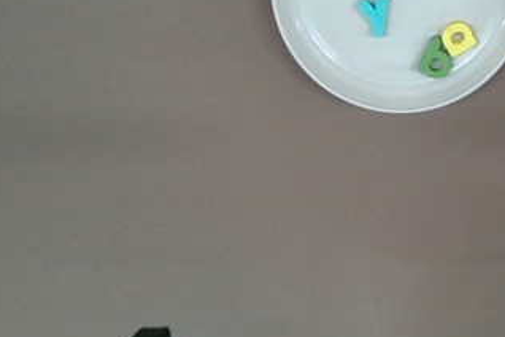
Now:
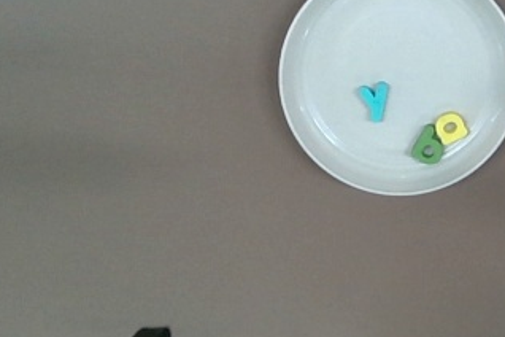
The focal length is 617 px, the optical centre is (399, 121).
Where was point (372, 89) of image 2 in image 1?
[372, 2]
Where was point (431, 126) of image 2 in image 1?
[437, 37]
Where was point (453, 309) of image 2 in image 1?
[470, 225]
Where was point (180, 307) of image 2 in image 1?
[194, 239]
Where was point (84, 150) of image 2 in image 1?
[79, 86]
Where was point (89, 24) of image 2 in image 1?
out of view
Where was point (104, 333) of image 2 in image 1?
[122, 268]
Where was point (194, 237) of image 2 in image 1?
[201, 168]
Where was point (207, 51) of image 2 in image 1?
out of view
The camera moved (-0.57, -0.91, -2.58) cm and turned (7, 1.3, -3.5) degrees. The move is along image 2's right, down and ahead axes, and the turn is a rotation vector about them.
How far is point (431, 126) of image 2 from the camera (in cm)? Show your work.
Same point in image 1: (437, 37)
Lens distortion: small
With the camera's turn undone = (437, 37) rotated by (-7, -1.3, 3.5) degrees = (425, 115)
Parallax in y = 115 - 126 = -11 px
Pixels from centre = 115 - 121 = -6 px
Depth = (focal length * move down - pixels from centre * move ahead) / parallax = (617 * (-0.91) - (-6) * (-2.58)) / (-11) = (-561.47 - 15.48) / (-11) = -576.95 / (-11) = 52.5 cm
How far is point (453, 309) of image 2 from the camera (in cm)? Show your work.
Same point in image 1: (470, 225)
Lens distortion: small
With the camera's turn undone = (470, 225) rotated by (-7, -1.3, 3.5) degrees = (449, 308)
Parallax in x = 449 - 453 = -4 px, too small to triangulate
Depth ~ 59.0 cm
